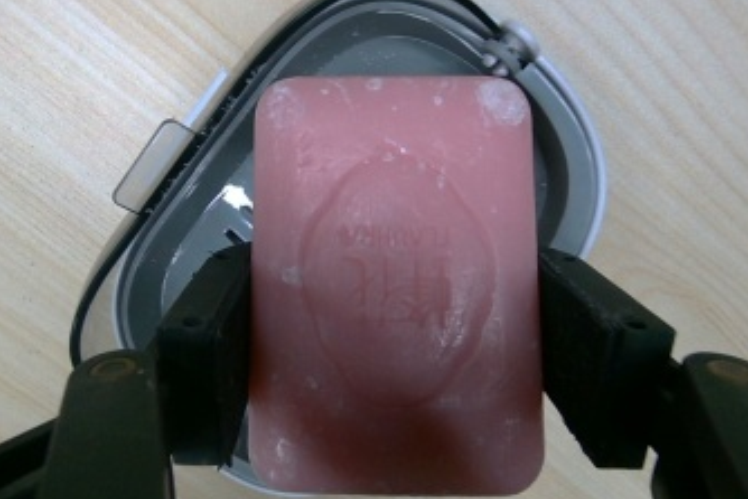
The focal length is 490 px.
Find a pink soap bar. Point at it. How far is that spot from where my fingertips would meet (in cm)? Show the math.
Where the fingertips would meet: at (384, 276), depth ≈ 11.2 cm
Pink soap bar: at (395, 397), depth ≈ 8.4 cm
Forward = object depth − fingertip depth = 8.4 − 11.2 = -2.8 cm
Right of the fingertips ≈ 0.0 cm
Down from the fingertips ≈ 1.9 cm
Distance = √(forward² + right² + down²) = √((-2.8)² + 0.0² + 1.9²) = 3.4 cm
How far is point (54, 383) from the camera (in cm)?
18.2
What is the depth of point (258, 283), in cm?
8.6
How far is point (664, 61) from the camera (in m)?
0.14
